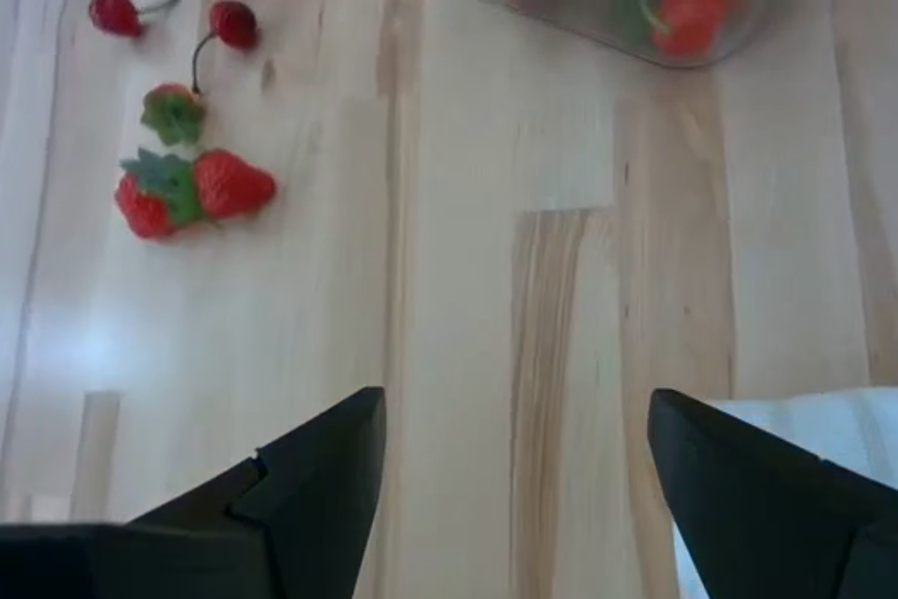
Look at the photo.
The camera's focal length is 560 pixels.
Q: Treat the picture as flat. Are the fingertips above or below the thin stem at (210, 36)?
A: below
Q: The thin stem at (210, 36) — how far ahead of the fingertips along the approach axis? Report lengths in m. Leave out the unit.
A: 0.237
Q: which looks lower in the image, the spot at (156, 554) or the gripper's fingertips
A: the spot at (156, 554)
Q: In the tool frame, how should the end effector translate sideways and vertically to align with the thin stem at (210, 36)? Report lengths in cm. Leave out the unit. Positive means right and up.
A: (-15.2, 9.5)
